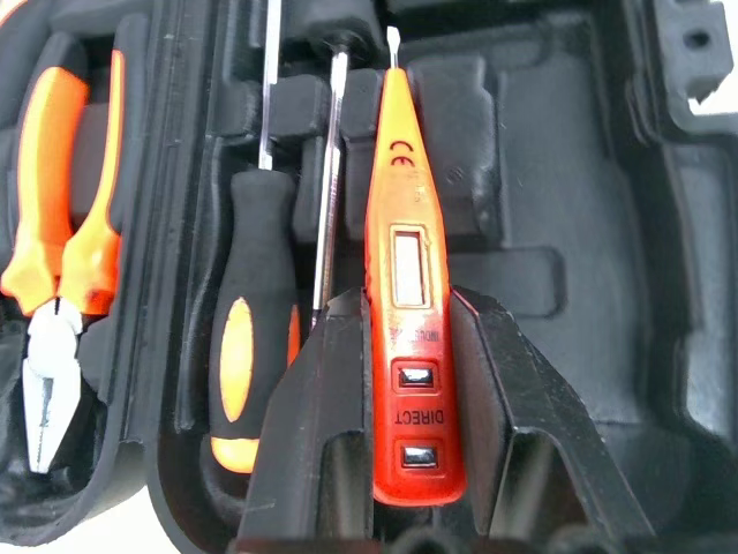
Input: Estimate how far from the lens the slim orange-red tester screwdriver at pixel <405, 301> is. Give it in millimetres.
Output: The depth is 87 mm.
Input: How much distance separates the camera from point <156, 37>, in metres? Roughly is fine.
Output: Around 0.14 m.
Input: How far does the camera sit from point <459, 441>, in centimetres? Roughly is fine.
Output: The camera is 8 cm from point <459, 441>.
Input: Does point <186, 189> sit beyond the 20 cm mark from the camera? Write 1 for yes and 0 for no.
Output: 0
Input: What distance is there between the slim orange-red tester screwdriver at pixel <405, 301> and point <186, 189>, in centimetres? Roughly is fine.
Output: approx 7 cm
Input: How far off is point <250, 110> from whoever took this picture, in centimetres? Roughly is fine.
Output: 13 cm, roughly.
